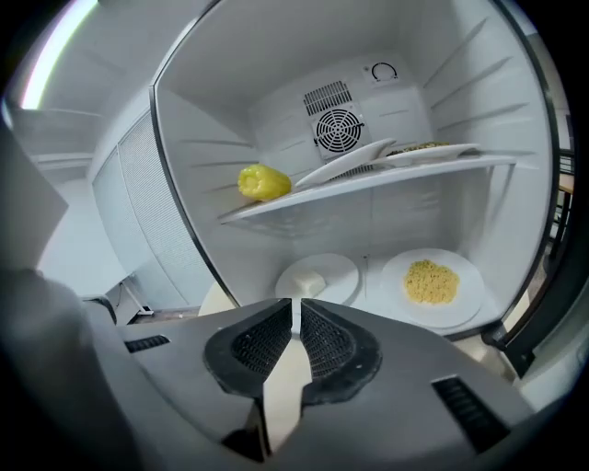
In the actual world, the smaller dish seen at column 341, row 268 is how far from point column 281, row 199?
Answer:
17.5 centimeters
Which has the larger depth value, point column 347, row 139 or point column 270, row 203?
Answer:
point column 347, row 139
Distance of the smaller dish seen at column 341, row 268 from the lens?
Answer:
24.6 centimeters
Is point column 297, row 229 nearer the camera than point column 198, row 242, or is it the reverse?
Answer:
point column 198, row 242
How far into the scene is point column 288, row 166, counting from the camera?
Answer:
28.1 centimeters
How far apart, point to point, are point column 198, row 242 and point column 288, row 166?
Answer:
22.6 centimeters
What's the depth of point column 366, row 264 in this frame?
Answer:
24.3 centimeters
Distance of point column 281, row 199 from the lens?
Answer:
14.6 centimeters
